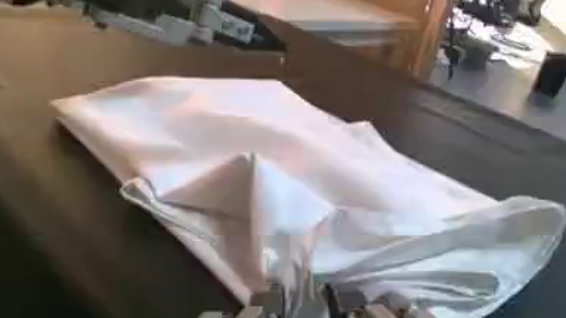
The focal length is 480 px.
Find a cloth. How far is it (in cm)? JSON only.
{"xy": [278, 187], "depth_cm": 25.8}
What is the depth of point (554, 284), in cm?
30.9
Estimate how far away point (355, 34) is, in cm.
108.4
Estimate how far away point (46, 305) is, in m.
0.241
